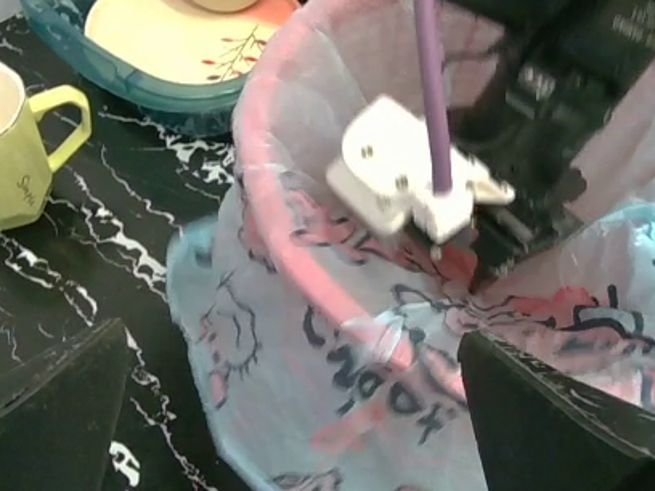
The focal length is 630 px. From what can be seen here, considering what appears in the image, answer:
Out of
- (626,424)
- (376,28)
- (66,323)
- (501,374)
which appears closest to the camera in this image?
(626,424)

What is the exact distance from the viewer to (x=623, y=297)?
28.5 centimetres

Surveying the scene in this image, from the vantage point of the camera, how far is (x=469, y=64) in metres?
0.38

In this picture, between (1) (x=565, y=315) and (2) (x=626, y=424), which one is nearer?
(2) (x=626, y=424)

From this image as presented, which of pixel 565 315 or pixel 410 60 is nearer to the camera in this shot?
pixel 565 315

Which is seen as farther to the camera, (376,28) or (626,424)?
(376,28)

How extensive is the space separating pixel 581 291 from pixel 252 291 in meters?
0.16

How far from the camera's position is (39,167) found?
17.55 inches

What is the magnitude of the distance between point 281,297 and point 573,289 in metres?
0.15

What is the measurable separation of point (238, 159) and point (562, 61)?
0.482 feet

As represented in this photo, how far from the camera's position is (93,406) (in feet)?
0.39

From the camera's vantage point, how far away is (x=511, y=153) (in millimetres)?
297

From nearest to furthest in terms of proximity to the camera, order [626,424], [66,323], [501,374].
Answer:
[626,424], [501,374], [66,323]

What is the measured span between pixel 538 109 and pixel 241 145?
0.437 feet

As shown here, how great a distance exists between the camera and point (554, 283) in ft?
1.08

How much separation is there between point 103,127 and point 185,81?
0.08 metres

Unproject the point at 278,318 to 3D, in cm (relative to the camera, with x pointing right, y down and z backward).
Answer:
(-2.0, 3.0, -25.4)

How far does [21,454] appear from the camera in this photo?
93 millimetres

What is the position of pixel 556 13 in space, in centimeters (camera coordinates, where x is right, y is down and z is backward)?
(9.7, -9.9, -27.1)

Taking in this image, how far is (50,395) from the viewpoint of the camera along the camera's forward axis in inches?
4.03

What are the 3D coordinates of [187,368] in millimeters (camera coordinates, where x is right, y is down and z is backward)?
(-100, 87, -440)

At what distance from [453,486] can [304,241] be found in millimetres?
132

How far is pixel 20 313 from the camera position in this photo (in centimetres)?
44.6
